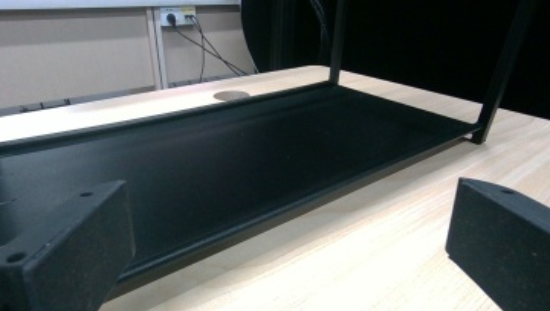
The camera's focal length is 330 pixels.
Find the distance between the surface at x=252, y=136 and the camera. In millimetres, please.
227 millimetres
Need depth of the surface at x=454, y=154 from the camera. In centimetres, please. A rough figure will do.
23 centimetres
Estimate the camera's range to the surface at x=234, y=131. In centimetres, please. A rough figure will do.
23 centimetres
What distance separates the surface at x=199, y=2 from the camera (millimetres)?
1313 millimetres
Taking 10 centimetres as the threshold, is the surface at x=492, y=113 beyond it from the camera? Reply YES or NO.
YES
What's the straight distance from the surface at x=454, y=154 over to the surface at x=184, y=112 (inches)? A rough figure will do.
8 inches
